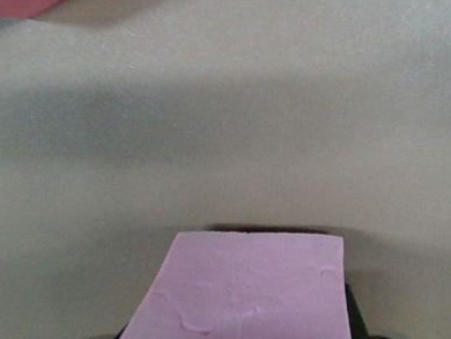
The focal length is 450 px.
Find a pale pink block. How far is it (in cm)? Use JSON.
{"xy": [239, 304], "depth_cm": 11.6}
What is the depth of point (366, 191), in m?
0.16
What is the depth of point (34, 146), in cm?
17.4
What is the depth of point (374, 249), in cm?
16.8
